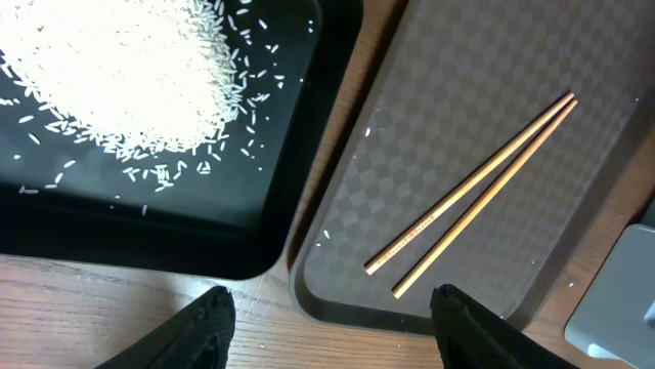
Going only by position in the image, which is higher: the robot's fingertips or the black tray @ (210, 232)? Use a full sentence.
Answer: The black tray @ (210, 232) is higher in the image.
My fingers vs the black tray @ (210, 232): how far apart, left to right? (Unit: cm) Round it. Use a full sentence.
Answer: Lining my fingers up with the black tray @ (210, 232) takes a sideways move of 8 cm to the left.
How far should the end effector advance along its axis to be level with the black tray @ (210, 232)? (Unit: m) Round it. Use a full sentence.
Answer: The axial distance from the jaws to the black tray @ (210, 232) is 0.12 m.
